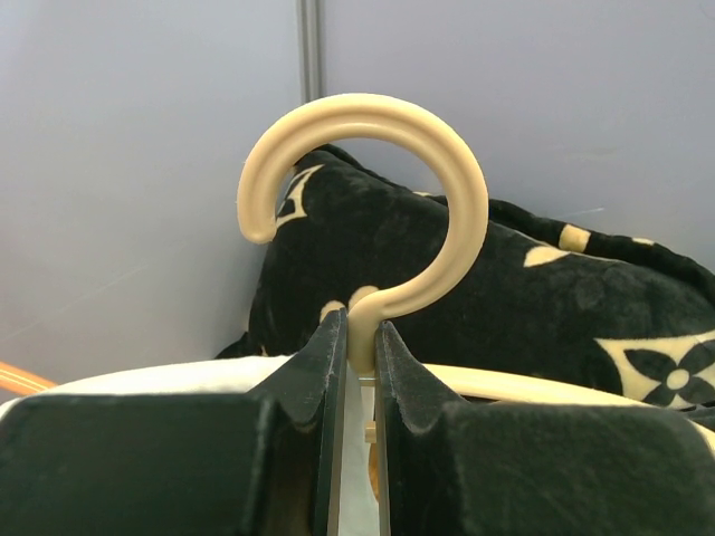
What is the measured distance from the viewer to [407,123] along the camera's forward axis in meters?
0.098

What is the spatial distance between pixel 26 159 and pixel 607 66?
2.080 ft

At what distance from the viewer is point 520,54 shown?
537 millimetres

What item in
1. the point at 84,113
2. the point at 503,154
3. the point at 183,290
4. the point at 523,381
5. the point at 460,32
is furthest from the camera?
the point at 183,290

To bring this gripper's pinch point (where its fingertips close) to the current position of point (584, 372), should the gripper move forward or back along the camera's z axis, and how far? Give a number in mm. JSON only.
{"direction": "forward", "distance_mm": 277}

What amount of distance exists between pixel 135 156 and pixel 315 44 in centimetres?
32.7

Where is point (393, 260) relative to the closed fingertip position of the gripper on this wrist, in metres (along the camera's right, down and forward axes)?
(0.037, -0.032, 0.388)

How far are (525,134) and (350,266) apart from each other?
0.292 meters

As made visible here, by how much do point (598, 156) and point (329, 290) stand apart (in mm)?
379

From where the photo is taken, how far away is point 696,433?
3.3 cm

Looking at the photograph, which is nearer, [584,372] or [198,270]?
[584,372]

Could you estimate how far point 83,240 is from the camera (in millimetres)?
511

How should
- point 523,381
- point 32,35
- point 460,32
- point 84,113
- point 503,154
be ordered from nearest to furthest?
point 523,381 → point 32,35 → point 84,113 → point 460,32 → point 503,154

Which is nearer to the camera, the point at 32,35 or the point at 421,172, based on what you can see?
the point at 32,35

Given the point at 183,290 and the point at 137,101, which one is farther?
the point at 183,290

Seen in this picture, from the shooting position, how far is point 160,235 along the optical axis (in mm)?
595

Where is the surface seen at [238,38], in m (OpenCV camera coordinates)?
(-0.170, -0.315, 0.584)

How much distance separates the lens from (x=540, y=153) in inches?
22.74

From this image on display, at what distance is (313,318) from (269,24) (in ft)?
1.385

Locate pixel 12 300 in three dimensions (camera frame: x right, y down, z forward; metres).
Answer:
(-0.384, 0.032, 0.471)

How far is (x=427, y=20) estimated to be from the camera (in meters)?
0.578

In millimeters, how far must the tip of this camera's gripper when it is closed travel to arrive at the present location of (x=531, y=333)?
350

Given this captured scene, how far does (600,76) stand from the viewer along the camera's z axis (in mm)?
502

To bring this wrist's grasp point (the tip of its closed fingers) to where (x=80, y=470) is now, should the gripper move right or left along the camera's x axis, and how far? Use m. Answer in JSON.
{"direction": "left", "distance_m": 0.019}

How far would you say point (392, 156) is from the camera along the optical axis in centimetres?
71.1

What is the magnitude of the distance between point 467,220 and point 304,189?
0.572 metres

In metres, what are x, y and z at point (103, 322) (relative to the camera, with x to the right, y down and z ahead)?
(-0.344, 0.066, 0.570)
